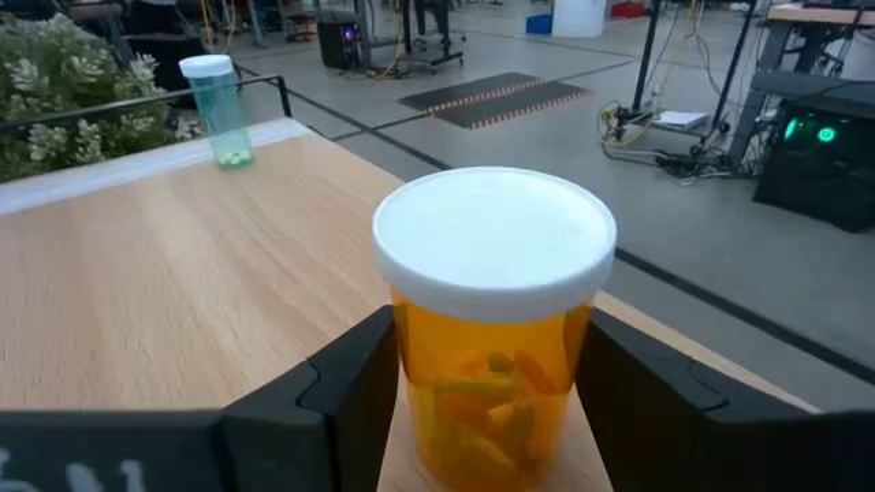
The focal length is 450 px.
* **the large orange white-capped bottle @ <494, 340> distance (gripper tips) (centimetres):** 2.7
